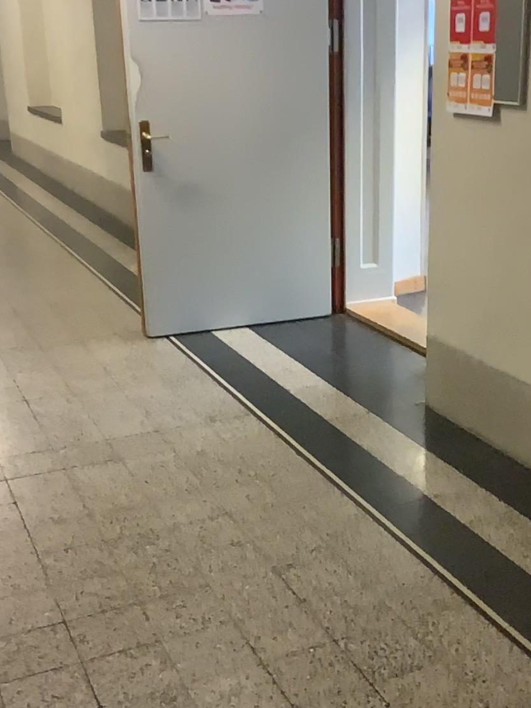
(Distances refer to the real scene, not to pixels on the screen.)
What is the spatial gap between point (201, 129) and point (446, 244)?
5.38ft

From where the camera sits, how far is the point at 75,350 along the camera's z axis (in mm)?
4927

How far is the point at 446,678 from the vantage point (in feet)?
7.91

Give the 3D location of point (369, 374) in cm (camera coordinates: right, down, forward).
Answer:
(47, 9, 456)

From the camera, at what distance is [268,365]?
15.4ft

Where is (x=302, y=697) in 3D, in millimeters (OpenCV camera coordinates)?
(85, 798, 2362)

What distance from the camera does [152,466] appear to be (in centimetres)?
367

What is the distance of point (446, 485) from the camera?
11.4 feet

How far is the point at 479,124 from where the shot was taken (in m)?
3.57

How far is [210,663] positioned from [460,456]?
151 cm

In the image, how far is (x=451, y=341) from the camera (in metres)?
4.00

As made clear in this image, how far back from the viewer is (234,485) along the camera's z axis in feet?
11.5

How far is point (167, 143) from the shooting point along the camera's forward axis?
195 inches

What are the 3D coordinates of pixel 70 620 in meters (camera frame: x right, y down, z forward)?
(-0.51, 0.71, 2.72)
